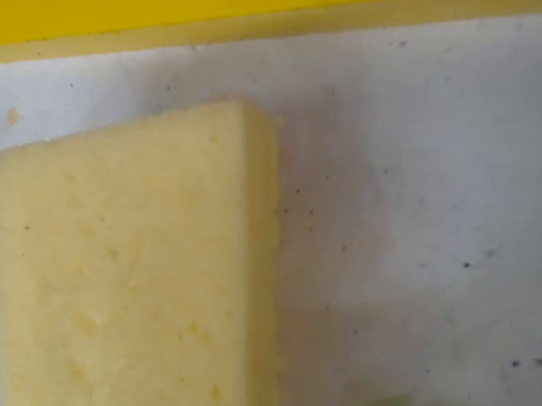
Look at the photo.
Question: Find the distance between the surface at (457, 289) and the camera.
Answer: From the look of it, the surface at (457, 289) is 11.9 cm from the camera.

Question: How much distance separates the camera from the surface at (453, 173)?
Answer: From the lens, the surface at (453, 173) is about 12.3 cm away.

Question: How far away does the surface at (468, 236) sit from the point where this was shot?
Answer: Relative to the camera, the surface at (468, 236) sits at a depth of 12.0 cm.

